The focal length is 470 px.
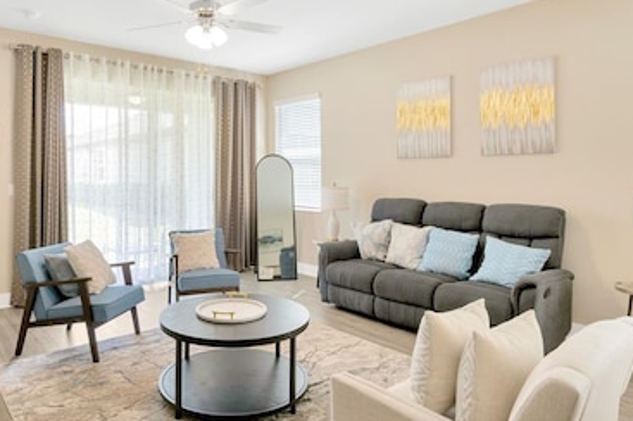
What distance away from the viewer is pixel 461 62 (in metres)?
4.75

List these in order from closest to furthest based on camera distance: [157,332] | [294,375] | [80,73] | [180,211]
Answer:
[294,375]
[157,332]
[80,73]
[180,211]

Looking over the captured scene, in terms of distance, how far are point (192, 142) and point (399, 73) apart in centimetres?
263

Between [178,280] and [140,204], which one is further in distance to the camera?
[140,204]

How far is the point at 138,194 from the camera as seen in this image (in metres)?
5.32

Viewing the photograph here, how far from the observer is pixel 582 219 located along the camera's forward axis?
4083 millimetres

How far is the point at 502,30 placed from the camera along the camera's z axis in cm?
445

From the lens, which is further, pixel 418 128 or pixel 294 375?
pixel 418 128

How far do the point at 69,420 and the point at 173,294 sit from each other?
2391 millimetres

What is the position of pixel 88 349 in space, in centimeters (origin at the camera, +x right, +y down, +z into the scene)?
(-176, 106, 343)

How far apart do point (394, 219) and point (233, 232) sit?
2312 mm

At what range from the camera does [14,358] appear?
3209 millimetres

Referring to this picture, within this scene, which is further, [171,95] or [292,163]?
[292,163]

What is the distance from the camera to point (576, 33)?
13.2 feet

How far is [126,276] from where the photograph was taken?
3.97m

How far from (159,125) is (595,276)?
461 cm

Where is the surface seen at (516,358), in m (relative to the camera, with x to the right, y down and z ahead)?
(0.63, 0.47, 1.63)

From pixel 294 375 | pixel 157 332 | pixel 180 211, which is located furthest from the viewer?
pixel 180 211

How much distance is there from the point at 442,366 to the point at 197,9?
2929 mm

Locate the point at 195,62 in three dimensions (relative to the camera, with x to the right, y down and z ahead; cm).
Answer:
(-160, -192, 589)

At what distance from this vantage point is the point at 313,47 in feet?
17.8

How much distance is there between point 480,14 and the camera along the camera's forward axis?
14.9 feet

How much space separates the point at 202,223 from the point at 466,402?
4.89m
